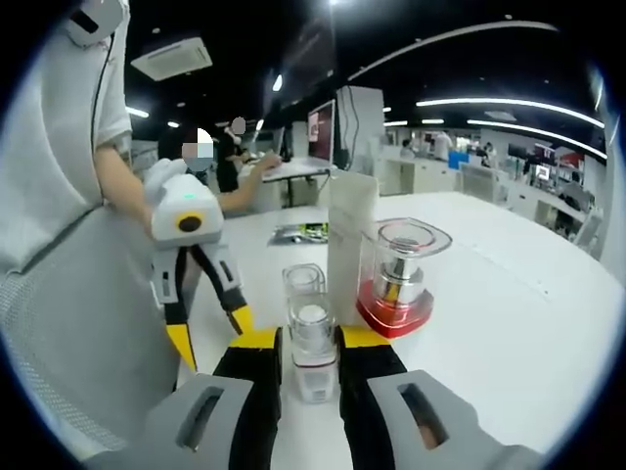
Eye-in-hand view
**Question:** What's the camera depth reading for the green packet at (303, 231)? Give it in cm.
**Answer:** 52 cm

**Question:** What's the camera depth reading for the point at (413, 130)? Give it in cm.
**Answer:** 427 cm

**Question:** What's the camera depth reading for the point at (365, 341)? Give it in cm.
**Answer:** 9 cm

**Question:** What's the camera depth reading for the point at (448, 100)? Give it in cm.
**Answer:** 334 cm

